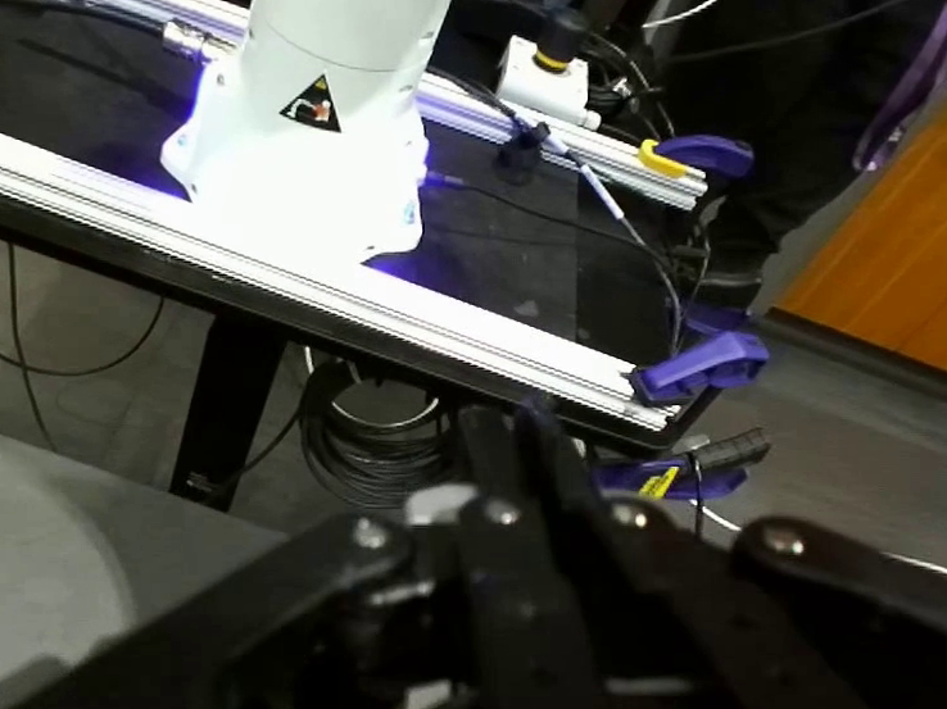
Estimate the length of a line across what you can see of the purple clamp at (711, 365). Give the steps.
Real size ≈ 8.1 cm
Endpoints: (635, 391), (764, 348)
Size in pixels = √((764 − 635)² + (391 − 348)²) = 136 px
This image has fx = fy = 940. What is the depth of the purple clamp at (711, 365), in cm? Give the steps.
Distance = focal length × real size / size in pixels = 940 × 8.1 / 136 = 56.0 cm
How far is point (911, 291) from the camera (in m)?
2.029
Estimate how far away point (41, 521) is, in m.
0.365
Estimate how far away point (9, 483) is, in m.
0.373
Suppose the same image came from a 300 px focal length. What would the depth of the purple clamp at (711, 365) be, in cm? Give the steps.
Distance = focal length × real size / size in pixels = 300 × 8.1 / 136 = 17.9 cm
